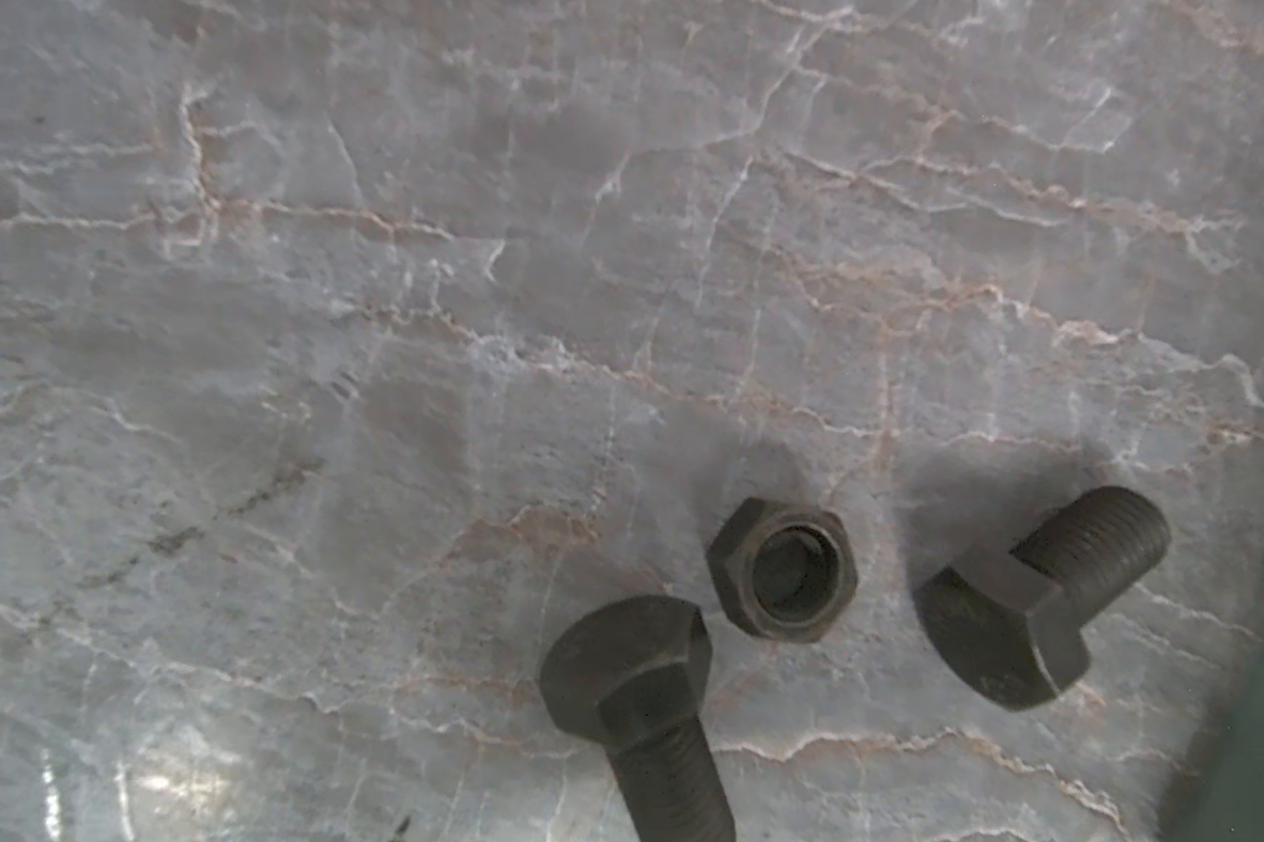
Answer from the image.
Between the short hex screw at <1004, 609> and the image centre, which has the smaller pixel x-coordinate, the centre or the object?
the centre

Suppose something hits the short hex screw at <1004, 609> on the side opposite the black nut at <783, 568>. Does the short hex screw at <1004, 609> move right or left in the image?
left

